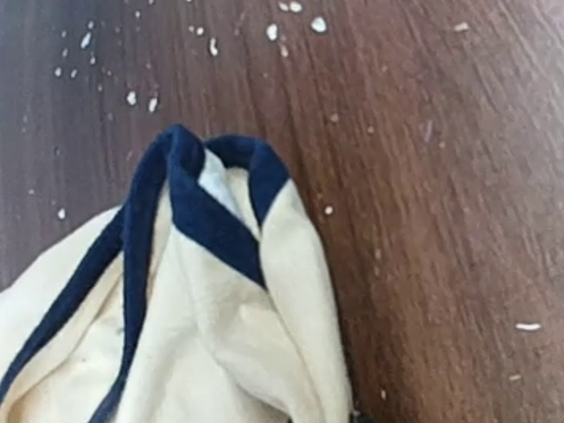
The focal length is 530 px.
Pick the nearer of the point at (217, 255) and the point at (312, 10).

the point at (217, 255)

How far does the point at (295, 72) lie from the point of view of this shot? Use cm.

roughly 12.5 cm

Can you measure the point at (312, 10) to the point at (282, 151)? Use cm.

roughly 3.8 cm

Work out which of the point at (382, 26) and the point at (149, 133) is closer to the camera.

the point at (382, 26)

Tell me how far into the scene the point at (284, 362) sits, measured from the camera. Use cm.

roughly 9.6 cm

Report the point-to-point distance between the point at (284, 362) and the point at (217, 255). Use cm.

roughly 2.5 cm

I'd like the distance from the camera to the point at (282, 151). Use cm.

roughly 12.2 cm

